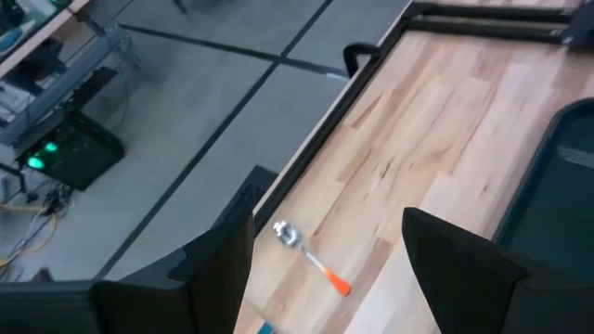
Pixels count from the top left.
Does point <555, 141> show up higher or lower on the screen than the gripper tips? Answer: higher
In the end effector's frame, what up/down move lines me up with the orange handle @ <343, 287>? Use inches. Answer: down: 10.9 in
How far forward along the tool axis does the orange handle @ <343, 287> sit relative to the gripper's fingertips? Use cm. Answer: 28.2 cm
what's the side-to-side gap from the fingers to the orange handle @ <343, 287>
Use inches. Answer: right: 2.3 in
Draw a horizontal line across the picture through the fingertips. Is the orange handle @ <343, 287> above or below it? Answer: below
